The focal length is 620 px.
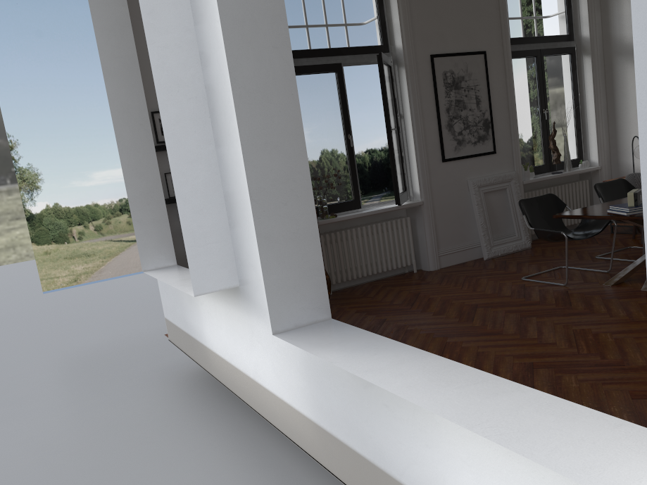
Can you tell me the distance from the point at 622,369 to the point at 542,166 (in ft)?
18.4

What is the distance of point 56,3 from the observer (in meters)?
8.91

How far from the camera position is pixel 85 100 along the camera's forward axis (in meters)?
9.14

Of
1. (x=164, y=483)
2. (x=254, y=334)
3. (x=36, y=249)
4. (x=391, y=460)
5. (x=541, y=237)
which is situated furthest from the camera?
(x=36, y=249)

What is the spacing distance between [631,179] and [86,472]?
6.77m

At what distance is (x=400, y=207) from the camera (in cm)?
765

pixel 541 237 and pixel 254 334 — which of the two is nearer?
pixel 254 334

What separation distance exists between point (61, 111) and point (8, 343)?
137 inches

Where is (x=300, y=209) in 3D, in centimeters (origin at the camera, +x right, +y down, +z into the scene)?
(-10, -15, 277)

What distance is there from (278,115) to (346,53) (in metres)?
5.14

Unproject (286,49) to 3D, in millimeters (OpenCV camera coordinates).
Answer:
(-156, -822, 2701)

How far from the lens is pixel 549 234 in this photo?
6.25 m

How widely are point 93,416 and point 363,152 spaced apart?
7.01m

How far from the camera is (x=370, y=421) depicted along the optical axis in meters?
2.71

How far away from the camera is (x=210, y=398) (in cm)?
572

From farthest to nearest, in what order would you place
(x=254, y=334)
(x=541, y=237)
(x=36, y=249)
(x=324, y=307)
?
(x=36, y=249) > (x=541, y=237) > (x=254, y=334) > (x=324, y=307)

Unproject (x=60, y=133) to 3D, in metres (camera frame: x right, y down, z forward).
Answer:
(-3.73, -1.55, 9.01)

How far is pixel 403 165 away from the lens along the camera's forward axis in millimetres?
7922

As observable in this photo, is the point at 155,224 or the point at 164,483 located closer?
the point at 164,483

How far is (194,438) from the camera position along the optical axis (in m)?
4.88

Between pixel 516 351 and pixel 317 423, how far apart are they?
1.96 m

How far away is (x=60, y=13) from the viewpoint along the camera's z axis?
29.3 feet

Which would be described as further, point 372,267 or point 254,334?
point 372,267
